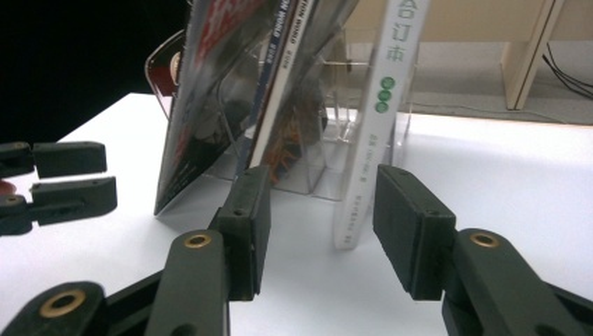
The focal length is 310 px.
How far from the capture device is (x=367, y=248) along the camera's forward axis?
0.873 ft

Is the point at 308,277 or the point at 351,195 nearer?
the point at 351,195

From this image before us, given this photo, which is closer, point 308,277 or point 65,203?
point 65,203

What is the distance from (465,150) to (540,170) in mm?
70

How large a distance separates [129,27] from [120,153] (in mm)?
1253

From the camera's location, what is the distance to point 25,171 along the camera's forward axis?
202 mm

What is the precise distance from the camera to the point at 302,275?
25.7cm

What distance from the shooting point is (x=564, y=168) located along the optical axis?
29.9cm

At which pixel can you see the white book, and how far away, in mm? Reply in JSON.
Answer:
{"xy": [374, 132], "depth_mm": 176}

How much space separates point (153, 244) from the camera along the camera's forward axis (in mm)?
308

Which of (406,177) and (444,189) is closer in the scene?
(406,177)

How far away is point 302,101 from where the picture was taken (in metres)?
0.315

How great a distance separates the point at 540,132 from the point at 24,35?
1500 millimetres

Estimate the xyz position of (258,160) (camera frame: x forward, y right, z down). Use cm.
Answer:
(24.3, -3.1, -0.7)

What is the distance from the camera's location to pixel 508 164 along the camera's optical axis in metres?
0.314

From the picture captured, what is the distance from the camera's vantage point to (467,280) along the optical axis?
0.196 ft

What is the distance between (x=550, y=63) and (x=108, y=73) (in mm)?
2289

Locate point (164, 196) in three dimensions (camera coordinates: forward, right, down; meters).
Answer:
(0.314, -0.136, 0.029)
